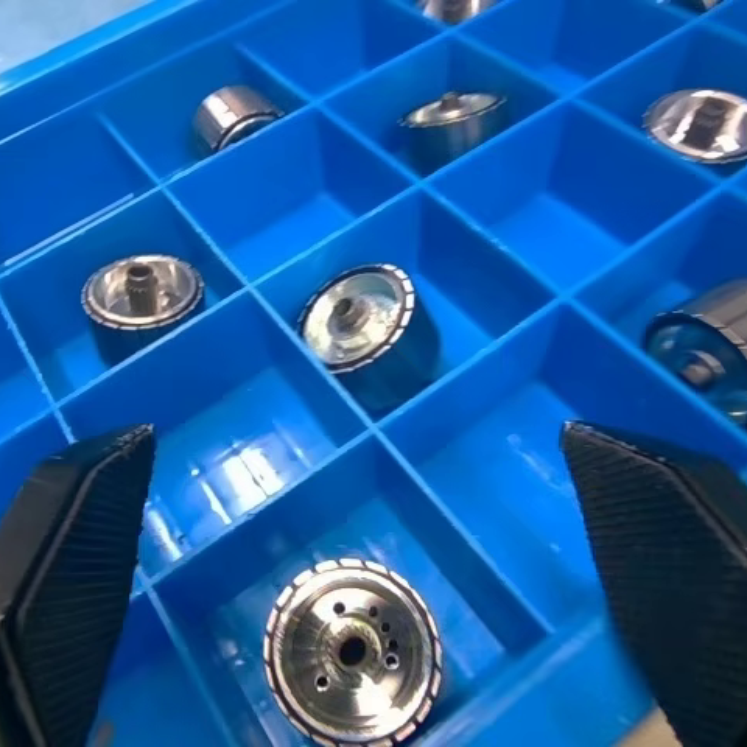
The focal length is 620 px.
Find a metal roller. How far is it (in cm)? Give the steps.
Position in the image: (350, 641)
Opposite edges: (265, 654), (441, 650)
Apparent span = √((441 - 265)² + (654 - 650)²) = 176 px
Actual span ≈ 3.8 cm
Distance = focal length × actual span / apparent span = 620 × 3.8 / 176 = 13.4 cm
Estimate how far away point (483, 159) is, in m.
0.181
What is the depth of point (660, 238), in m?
0.162
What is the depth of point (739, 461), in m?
0.126
